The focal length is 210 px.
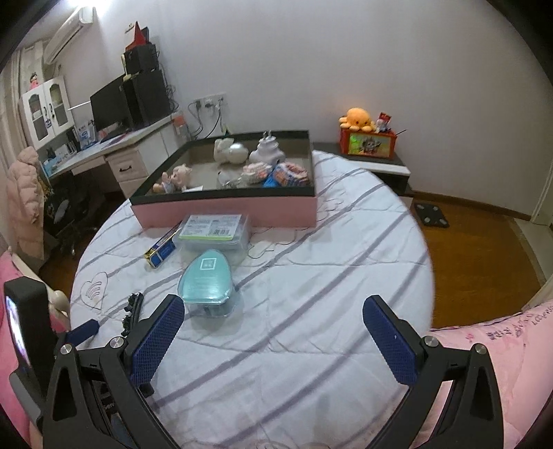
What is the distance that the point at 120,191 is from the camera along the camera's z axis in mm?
1885

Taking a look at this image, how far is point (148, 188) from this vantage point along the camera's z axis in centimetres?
31.6

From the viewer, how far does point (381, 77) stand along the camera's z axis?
35.27 inches

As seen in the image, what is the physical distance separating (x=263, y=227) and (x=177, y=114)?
1.415 meters

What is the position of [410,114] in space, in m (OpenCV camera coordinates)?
(0.905, -0.807, 1.009)

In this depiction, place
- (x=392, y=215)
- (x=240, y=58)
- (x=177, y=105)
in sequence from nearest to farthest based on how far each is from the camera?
(x=392, y=215) → (x=240, y=58) → (x=177, y=105)

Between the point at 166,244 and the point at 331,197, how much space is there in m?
0.242

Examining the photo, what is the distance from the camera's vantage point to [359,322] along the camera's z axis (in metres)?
0.171

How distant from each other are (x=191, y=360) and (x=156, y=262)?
0.452 ft

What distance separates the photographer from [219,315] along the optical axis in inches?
7.58

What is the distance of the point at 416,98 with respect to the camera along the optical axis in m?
0.918

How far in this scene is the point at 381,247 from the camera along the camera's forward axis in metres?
0.232

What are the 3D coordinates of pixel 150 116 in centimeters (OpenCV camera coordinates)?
(-76.3, -74.9, 101.3)

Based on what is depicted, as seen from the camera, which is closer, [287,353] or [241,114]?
[287,353]

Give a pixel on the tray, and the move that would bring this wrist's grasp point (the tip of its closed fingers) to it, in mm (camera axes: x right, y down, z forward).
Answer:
(227,207), offset (-57, -73, 133)

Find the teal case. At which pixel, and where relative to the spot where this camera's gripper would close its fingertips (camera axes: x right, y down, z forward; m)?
(207, 280), offset (-0.062, 0.004, 0.063)

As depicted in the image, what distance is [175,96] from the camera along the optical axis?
1159 millimetres

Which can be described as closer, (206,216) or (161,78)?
(206,216)

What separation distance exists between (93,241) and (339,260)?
1.370 ft

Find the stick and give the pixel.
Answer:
(132, 309)
